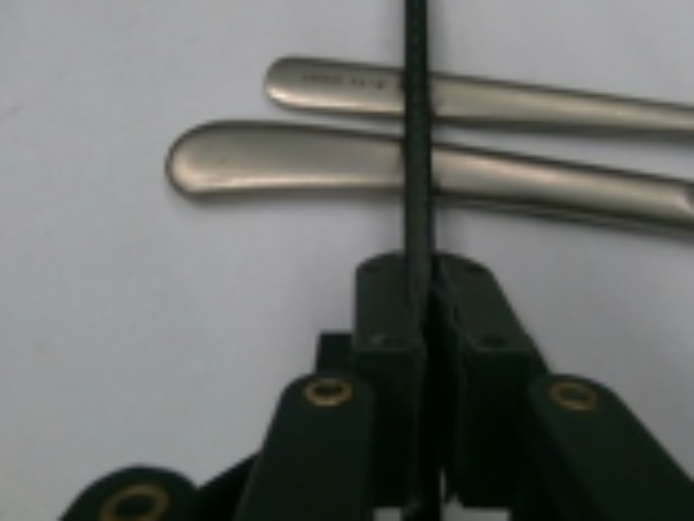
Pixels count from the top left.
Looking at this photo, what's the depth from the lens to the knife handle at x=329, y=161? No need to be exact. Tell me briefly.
Estimated at 121 millimeters.
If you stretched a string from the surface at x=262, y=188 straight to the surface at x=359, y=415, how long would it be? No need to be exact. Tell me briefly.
Somewhere around 67 millimeters.
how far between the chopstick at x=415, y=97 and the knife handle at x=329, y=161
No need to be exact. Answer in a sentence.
My estimate is 22 millimeters.
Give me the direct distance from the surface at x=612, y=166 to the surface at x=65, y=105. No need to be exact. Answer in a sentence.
My estimate is 123 millimeters.
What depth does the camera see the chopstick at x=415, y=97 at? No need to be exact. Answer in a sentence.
I'd say 120 millimeters.
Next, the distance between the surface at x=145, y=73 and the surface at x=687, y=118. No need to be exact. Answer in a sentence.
That's roughly 121 millimeters.
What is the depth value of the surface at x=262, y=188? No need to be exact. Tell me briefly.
Depth: 121 millimeters.
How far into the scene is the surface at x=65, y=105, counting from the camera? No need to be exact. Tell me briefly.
Estimated at 134 millimeters.
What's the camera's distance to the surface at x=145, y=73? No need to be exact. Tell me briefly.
Close to 136 millimeters.
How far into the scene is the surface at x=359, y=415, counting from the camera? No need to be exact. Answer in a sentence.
It's about 65 millimeters away.
